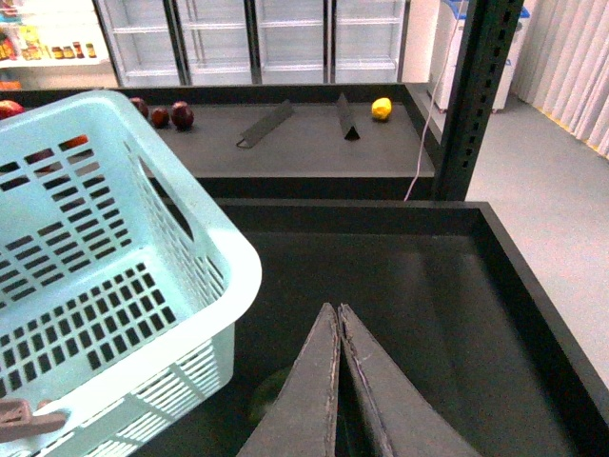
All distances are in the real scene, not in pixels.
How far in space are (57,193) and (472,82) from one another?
0.635 meters

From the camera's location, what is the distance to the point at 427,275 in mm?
690

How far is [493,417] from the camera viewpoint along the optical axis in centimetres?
47.2

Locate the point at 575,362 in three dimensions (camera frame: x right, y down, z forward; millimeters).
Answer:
(336, 160, 465)

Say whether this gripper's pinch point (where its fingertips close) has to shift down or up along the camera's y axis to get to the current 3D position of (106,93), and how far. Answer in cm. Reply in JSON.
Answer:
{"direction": "up", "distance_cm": 14.9}

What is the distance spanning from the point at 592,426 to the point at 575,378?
0.052 m

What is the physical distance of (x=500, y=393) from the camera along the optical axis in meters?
0.498

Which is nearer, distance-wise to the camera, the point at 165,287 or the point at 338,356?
the point at 338,356

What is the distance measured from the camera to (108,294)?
0.416 meters

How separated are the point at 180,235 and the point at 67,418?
159 mm

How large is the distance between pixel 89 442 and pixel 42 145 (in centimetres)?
24.7

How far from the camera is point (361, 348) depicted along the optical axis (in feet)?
0.259

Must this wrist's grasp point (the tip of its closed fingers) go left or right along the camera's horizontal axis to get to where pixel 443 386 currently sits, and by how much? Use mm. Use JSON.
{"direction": "right", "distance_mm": 180}

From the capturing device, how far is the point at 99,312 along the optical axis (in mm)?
404

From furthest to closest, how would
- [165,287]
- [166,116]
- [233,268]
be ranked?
[166,116], [165,287], [233,268]

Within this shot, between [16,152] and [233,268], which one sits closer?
[233,268]

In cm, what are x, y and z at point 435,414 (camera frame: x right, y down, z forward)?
(2.2, 3.1, 6.4)

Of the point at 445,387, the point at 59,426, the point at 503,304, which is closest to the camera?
the point at 59,426

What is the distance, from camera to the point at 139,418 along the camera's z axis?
0.254 m

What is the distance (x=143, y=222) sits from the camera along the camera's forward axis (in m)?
0.425

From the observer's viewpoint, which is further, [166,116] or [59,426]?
[166,116]

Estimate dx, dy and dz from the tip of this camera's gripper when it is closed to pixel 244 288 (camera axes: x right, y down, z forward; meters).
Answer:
(-0.042, 0.009, 0.114)

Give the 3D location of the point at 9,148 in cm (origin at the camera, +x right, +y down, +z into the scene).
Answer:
(-24.7, -7.1, 31.3)

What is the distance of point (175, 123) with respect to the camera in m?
1.242

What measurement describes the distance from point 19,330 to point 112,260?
115 millimetres

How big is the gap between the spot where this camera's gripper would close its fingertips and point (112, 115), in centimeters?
32.3

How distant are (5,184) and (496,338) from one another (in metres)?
0.642
